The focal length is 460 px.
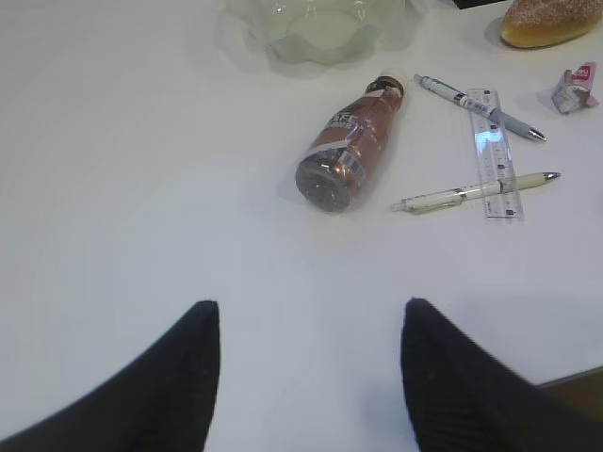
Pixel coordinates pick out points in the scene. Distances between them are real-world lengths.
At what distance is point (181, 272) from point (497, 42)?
16.88 inches

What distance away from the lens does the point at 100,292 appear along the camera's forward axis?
386mm

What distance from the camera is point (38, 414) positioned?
33.2 cm

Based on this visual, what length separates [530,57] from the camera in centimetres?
51.0

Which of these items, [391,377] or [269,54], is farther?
[269,54]

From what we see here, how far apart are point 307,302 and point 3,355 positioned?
0.784 ft

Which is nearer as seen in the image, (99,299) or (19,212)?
(99,299)

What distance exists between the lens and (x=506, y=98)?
1.560 ft

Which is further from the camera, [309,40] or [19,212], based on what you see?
[309,40]

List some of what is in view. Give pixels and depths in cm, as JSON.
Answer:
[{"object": "ruler", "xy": [492, 152], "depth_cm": 43.3}, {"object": "coffee bottle", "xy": [353, 141], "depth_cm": 38.3}]

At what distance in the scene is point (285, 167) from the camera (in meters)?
0.450

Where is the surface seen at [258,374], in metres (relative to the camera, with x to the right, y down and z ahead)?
(-0.031, 0.117, 0.334)

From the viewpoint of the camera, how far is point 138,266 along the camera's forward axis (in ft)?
1.306

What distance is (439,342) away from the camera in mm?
94

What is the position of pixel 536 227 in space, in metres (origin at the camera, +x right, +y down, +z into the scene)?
(0.192, 0.014, 0.383)

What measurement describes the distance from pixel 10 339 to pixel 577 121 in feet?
1.747

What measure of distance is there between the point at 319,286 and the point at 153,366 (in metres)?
0.289

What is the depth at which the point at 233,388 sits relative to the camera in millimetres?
330
